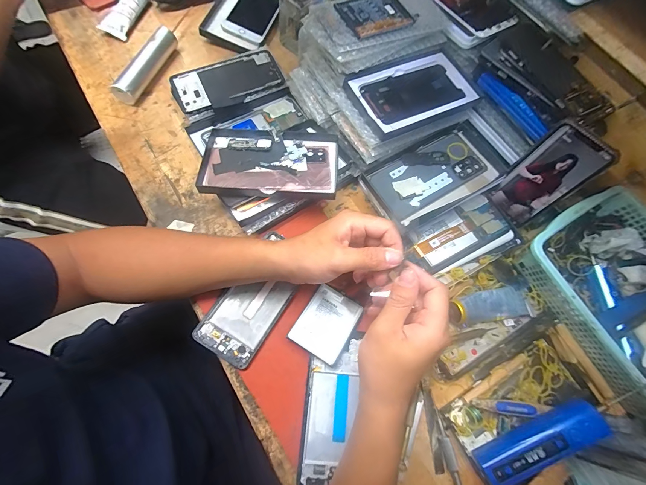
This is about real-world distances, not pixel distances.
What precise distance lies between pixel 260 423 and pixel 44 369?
214mm

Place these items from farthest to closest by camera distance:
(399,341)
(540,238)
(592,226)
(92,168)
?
(92,168) → (592,226) → (540,238) → (399,341)

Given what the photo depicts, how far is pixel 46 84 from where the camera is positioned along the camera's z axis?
543mm

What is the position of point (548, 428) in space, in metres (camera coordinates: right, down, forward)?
(0.237, 0.195, 0.313)

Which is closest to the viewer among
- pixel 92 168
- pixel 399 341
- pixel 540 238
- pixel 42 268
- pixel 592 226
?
pixel 399 341

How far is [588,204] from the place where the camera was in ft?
1.273

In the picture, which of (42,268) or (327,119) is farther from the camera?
(327,119)

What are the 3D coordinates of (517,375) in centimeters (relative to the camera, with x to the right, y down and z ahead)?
(24.0, 16.5, 36.9)

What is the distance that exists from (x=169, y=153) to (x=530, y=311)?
54.4 cm

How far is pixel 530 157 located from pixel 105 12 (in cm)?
70.1

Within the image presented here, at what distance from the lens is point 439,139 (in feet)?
1.375

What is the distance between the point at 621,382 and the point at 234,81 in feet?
2.170

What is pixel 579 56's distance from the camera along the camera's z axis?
375mm

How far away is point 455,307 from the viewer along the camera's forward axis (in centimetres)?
37.7

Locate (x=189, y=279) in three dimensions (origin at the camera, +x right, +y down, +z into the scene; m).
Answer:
(-0.144, 0.040, 0.322)

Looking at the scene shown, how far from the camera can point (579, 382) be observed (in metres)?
0.373

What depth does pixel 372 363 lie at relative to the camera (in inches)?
10.36

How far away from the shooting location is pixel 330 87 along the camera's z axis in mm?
407

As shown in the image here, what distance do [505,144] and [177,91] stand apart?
48.8cm

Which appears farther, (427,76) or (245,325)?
(427,76)

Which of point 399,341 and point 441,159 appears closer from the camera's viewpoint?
point 399,341

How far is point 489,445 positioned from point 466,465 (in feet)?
0.111

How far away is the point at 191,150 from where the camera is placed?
1.465 feet
